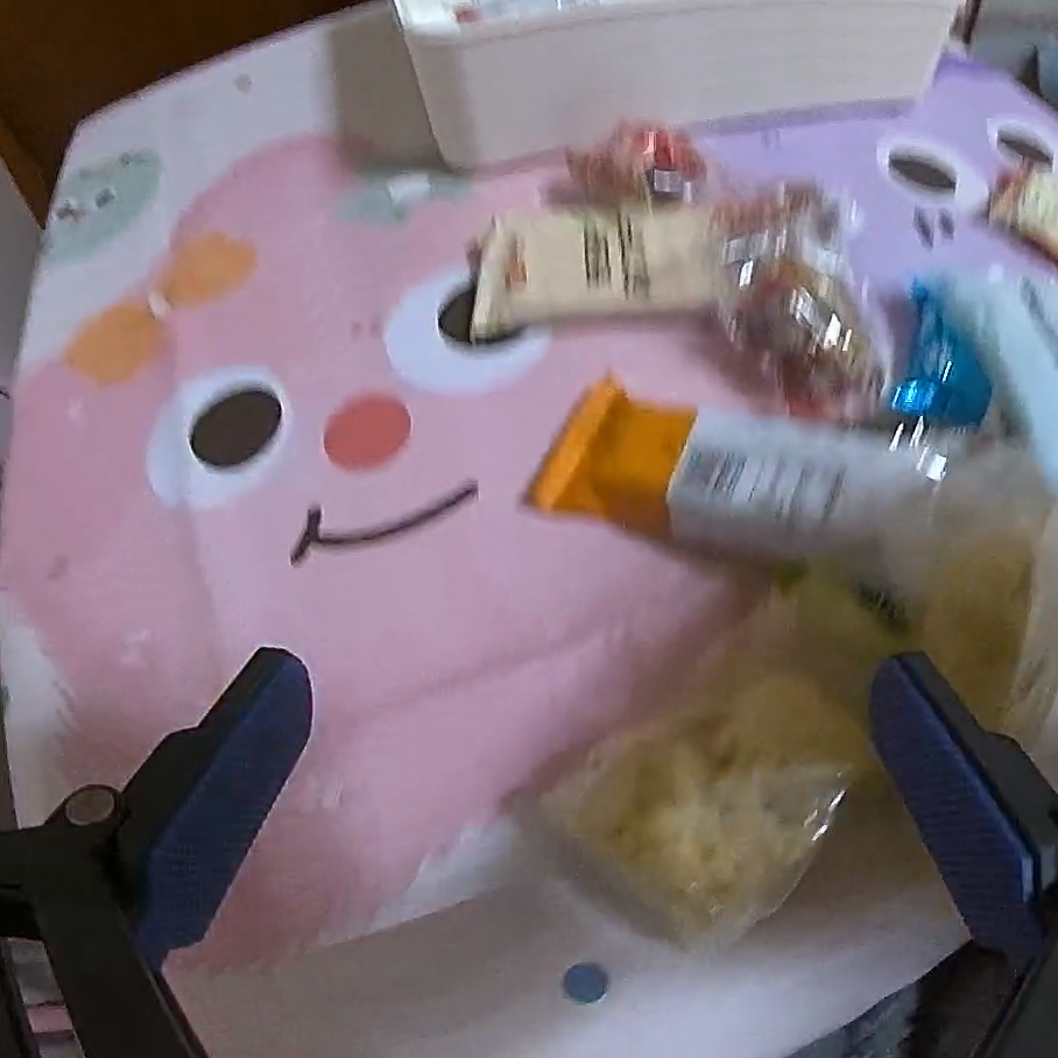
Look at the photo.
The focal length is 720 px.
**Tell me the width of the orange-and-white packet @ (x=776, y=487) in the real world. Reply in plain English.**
roughly 4.1cm

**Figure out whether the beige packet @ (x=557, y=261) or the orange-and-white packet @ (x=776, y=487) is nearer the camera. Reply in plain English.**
That would be the orange-and-white packet.

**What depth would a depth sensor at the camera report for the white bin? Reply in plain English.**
The white bin sits about 29.1cm away.

